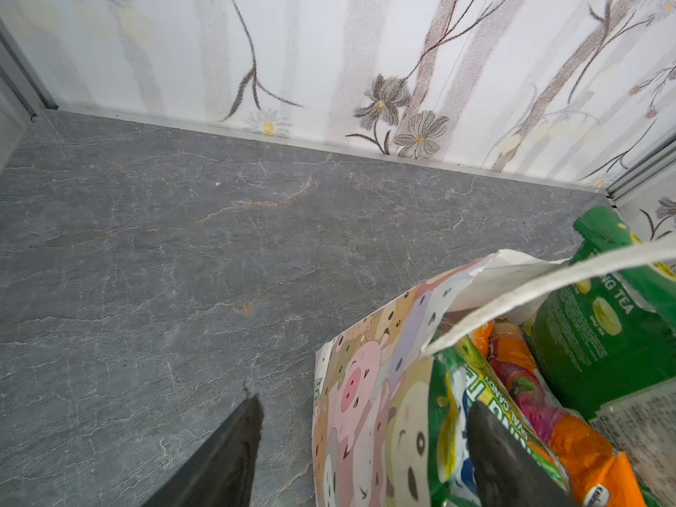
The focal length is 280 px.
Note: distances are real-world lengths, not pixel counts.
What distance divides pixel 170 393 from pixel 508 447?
32.3 cm

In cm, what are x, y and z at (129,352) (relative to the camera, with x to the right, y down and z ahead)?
(-21.0, 9.4, 31.1)

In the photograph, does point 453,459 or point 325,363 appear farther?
point 325,363

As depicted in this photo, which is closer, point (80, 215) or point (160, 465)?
point (160, 465)

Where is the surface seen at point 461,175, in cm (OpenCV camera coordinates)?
(25.5, -14.8, 55.7)

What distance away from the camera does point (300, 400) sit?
12.57 inches

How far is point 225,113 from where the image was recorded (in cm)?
48.5

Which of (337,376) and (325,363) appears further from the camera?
(325,363)

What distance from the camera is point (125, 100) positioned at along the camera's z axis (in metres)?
0.459

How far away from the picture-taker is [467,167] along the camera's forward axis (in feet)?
1.931

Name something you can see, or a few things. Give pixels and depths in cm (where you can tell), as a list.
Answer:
- green tea packet (634,334)
- cartoon side wall (357,377): 19.1 cm

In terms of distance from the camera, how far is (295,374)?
33.0 centimetres

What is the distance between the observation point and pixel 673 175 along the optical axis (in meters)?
0.585

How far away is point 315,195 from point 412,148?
24.5cm

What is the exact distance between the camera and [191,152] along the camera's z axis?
443mm

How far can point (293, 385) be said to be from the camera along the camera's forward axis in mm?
324

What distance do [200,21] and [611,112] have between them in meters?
0.744

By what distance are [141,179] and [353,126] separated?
13.27 inches
